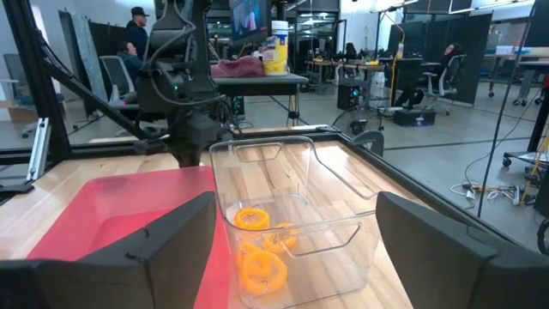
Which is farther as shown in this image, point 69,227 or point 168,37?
point 168,37

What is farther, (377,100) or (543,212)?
(377,100)

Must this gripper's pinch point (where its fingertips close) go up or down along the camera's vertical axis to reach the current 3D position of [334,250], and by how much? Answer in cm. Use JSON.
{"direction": "down", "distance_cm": 7.6}

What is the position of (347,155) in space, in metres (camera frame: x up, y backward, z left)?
(-0.001, -0.692, -0.190)

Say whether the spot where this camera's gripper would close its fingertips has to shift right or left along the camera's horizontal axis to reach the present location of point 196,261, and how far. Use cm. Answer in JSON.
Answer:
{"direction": "left", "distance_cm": 3.4}

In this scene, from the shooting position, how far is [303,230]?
0.808ft

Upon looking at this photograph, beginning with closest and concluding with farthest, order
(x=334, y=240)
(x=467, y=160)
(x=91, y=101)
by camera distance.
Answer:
(x=334, y=240) < (x=91, y=101) < (x=467, y=160)

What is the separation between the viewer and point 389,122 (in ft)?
14.01

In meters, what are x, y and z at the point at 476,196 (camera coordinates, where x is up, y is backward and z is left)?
(-0.325, -2.144, -1.606)

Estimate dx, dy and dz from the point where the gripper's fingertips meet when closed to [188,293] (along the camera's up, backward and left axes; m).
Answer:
(-0.021, 0.030, 0.035)

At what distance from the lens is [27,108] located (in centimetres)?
356.9

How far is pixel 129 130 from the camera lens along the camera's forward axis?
2.258 feet

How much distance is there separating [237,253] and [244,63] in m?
0.95

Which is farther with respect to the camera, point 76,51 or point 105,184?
point 76,51

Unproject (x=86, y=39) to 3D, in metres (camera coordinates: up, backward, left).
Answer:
(1.913, -4.519, 3.074)

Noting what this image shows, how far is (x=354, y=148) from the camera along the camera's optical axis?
0.71 m

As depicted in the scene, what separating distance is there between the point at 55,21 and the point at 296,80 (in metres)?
5.18

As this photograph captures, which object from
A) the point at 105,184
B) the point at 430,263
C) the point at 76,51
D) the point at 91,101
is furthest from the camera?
the point at 76,51

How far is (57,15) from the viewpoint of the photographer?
4363 mm

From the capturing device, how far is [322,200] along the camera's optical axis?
487 mm

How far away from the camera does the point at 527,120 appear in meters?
4.12

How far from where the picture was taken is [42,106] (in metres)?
0.62

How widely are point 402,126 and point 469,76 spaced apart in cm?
184.7

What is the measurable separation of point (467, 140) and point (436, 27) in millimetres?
2332

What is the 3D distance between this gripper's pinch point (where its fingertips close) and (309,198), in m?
0.39

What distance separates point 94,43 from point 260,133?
521.1 centimetres

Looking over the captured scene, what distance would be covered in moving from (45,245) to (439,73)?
18.421ft
